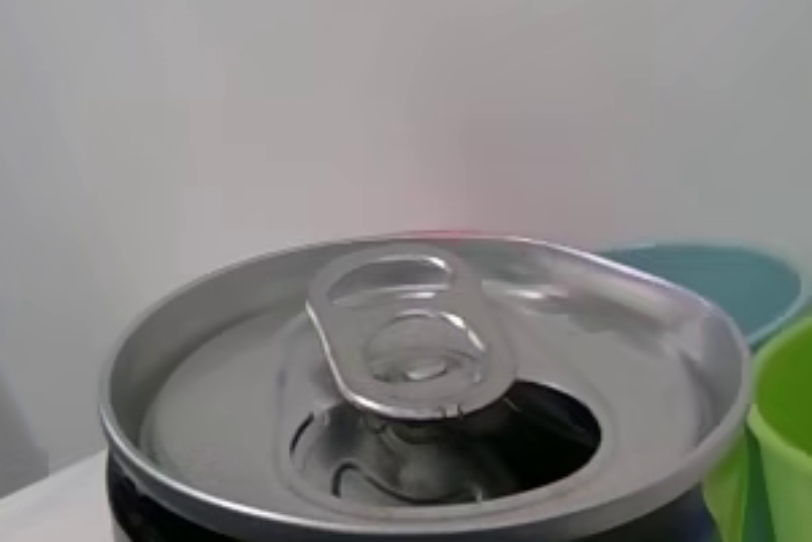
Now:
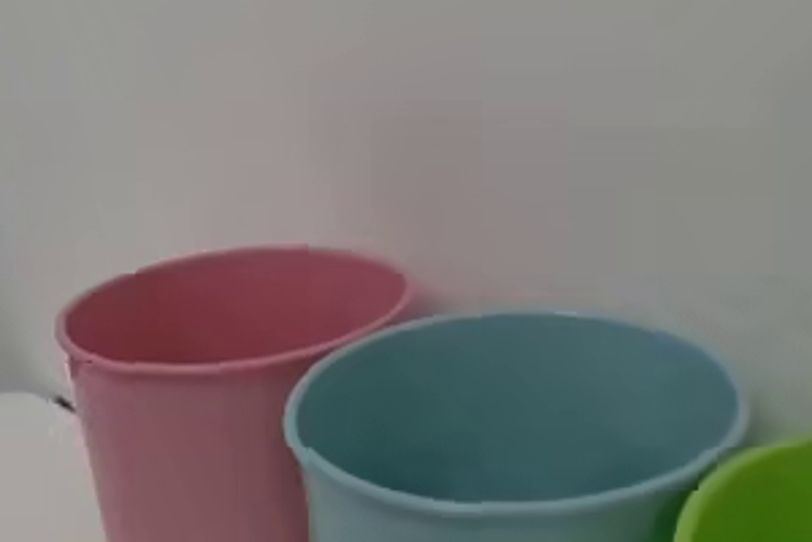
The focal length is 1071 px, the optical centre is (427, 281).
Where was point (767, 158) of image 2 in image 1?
[802, 71]
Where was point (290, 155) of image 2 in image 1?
[383, 158]
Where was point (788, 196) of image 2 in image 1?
out of view
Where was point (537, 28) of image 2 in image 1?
out of view
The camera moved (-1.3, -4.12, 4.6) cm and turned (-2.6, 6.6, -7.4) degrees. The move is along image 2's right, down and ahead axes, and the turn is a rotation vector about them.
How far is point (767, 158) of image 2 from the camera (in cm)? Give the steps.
Same point in image 1: (802, 71)
Lens distortion: small
Corrected for the turn = (802, 71) rotated by (2.6, -6.6, 7.4) degrees = (697, 69)
Parallax in y = 69 − 158 = -89 px
Pixels from centre = 69 − 281 = -212 px
Depth = (focal length × move down − pixels from centre × move ahead) / parallax = (1071 × (-4.12) − (-212) × 4.6) / (-89) = (-4412.52 − (-975.2)) / (-89) = -3437.32 / (-89) = 38.6 cm
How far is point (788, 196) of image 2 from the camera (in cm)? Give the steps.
Same point in image 1: out of view, so can't triangulate
Depth ≈ 38.8 cm
